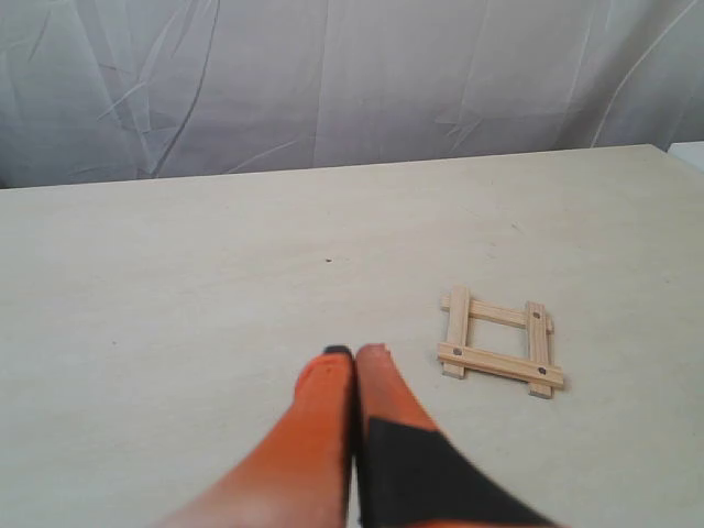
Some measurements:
> Taking 0.8 m as the threshold, is the spot at pixel (165, 347) beyond it from the camera? Answer yes or no.
No.
> Tell me the distance between the camera and the spot at pixel (232, 243).
0.582 m.
> Camera distance of the spot at pixel (336, 275)?
0.564 m.
> I'd like the distance from the camera to the spot at pixel (692, 210).
0.820 m.
> How far does the spot at pixel (679, 307) lie from the point of view of this shot?
0.613 m.
> Find out if the spot at pixel (685, 322) is farther than 1.4 m from the camera
Answer yes or no.
No.
> What is the distance between the camera and the spot at pixel (114, 204)?
0.610 m.
> Calculate the distance from the spot at pixel (336, 275) to the spot at pixel (114, 204).
0.264 m.
